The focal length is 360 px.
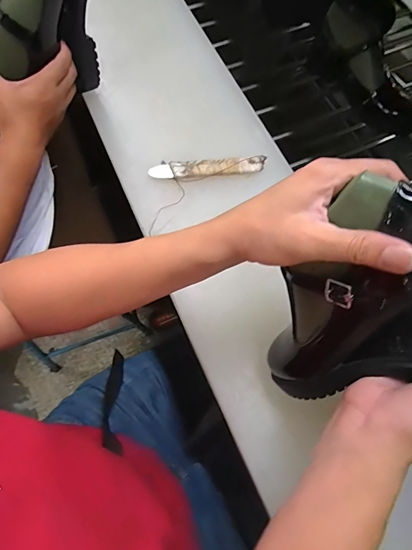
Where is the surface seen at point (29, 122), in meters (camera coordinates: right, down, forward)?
(-0.232, -0.201, 0.477)

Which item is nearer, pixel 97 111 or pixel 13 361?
pixel 97 111

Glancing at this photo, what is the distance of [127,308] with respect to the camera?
0.348 m

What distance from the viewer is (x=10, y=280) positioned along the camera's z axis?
0.342m

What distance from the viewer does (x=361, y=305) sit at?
0.910 ft

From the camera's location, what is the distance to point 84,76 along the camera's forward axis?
0.532m

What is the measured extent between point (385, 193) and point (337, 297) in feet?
0.269

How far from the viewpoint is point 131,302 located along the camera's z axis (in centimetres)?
33.8

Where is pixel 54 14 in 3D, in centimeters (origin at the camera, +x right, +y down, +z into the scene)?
(-19.1, -32.6, 45.4)

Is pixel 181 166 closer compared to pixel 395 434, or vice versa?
pixel 395 434

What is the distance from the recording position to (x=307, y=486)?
286 mm

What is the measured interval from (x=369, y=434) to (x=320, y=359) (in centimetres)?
7.4

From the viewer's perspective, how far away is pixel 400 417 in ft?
0.836

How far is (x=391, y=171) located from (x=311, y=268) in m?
0.090

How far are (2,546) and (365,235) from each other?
302 mm

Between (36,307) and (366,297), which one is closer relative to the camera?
(366,297)

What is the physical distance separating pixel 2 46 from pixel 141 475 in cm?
55.5

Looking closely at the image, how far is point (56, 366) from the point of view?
115.3 cm

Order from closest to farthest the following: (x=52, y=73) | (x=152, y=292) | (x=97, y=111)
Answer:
1. (x=152, y=292)
2. (x=52, y=73)
3. (x=97, y=111)

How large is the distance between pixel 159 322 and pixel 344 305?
0.955 m

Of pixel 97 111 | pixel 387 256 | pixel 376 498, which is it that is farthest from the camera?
pixel 97 111

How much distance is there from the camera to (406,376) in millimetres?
274

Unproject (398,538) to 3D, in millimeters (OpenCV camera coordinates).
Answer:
(213, 290, 399)
